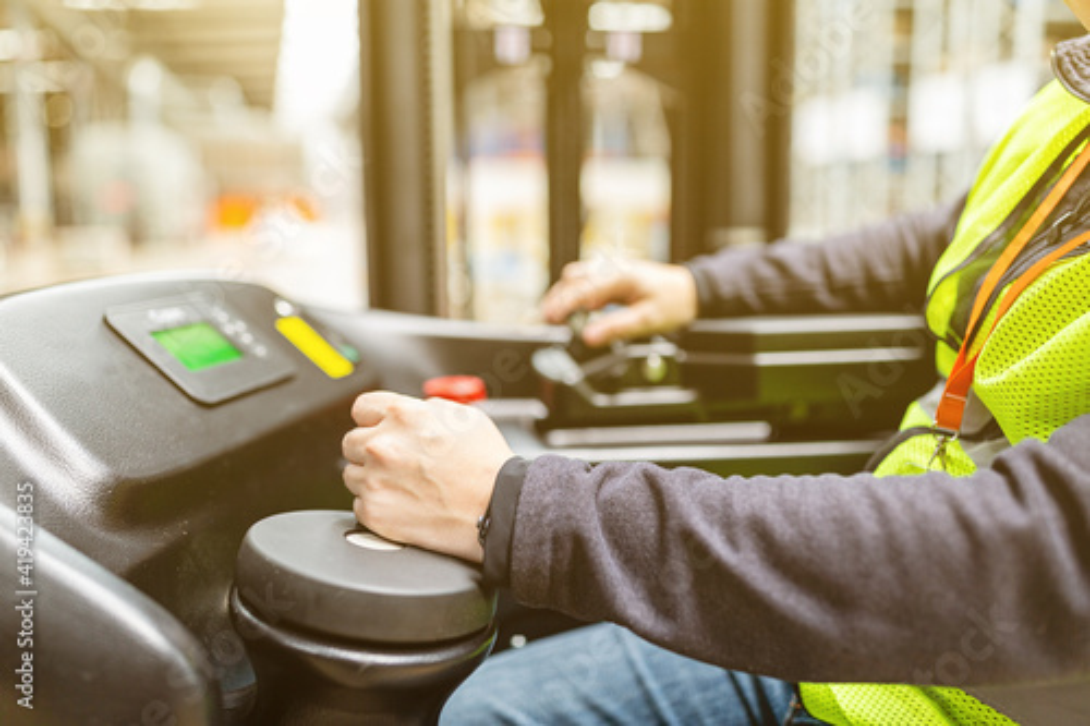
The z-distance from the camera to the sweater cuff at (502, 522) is 30.5 inches.
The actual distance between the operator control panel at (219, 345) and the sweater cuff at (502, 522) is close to 12.5 inches.
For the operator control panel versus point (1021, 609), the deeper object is the operator control panel.
